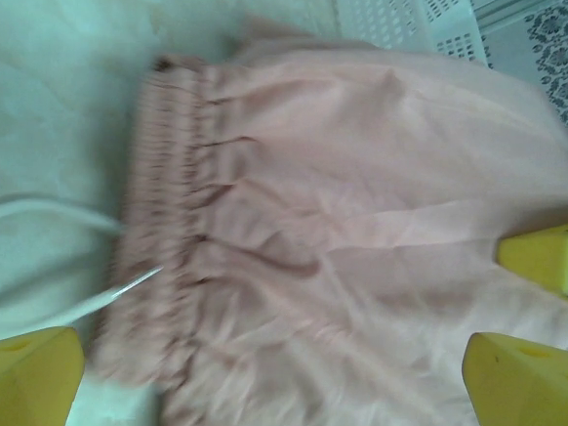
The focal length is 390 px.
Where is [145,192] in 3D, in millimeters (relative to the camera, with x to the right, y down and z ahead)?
(-64, -9, 175)

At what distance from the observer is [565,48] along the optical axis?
0.652m

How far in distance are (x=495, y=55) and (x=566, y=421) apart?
2.637 feet

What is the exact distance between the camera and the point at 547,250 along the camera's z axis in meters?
0.215

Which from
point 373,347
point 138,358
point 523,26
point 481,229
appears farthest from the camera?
point 523,26

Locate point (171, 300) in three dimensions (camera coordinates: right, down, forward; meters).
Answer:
(-0.050, 0.039, 0.168)

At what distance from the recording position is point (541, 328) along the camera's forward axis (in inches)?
9.35

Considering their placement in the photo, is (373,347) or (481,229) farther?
(481,229)

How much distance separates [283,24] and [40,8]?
8.84 inches

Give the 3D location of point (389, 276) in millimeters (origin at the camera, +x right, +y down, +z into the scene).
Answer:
(58, 35, 213)

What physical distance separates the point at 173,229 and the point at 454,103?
16.5 cm

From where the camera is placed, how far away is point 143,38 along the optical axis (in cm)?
22.3

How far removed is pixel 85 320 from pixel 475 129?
8.91 inches

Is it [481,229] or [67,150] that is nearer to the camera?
[67,150]

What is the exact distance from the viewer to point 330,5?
44.9 cm

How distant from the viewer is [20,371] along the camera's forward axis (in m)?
0.072

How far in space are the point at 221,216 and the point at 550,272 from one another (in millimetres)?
182

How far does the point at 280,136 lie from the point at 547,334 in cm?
20.2

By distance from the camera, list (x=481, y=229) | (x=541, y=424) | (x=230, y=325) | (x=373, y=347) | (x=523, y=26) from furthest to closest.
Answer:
1. (x=523, y=26)
2. (x=481, y=229)
3. (x=373, y=347)
4. (x=230, y=325)
5. (x=541, y=424)

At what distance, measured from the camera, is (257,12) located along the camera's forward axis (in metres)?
0.326

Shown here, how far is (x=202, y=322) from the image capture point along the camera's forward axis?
176mm

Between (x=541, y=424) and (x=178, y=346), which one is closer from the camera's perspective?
(x=541, y=424)

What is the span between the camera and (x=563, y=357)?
79 mm
